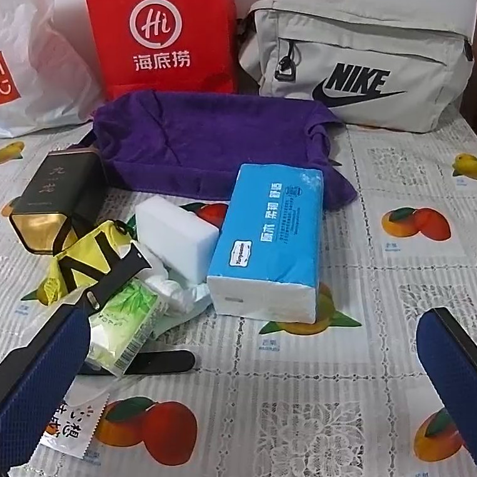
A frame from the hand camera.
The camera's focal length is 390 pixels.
If the camera moved only as far as the blue tissue pack is away, would it still fall short of the grey Nike pouch? -> yes
Should someone behind the camera, looking the same way, grab the grey Nike pouch with their left or right hand if they want to reach across their body? -> left
Working left-to-right across the frame, which of the grey Nike pouch and the blue tissue pack gets handled last, the blue tissue pack or the grey Nike pouch? -> the grey Nike pouch
If the ratio of the length of the blue tissue pack to the length of the white Miniso plastic bag seen at (28, 81) were reported as less than 1, would that be an error? -> no
Which way should a virtual pan shift the view, right or left, so that the white Miniso plastic bag seen at (28, 81) drifts toward the edge? -> right
Along a one-metre shelf, which could you line up fewer of, end to end: the blue tissue pack or the white Miniso plastic bag seen at (28, 81)? -> the white Miniso plastic bag
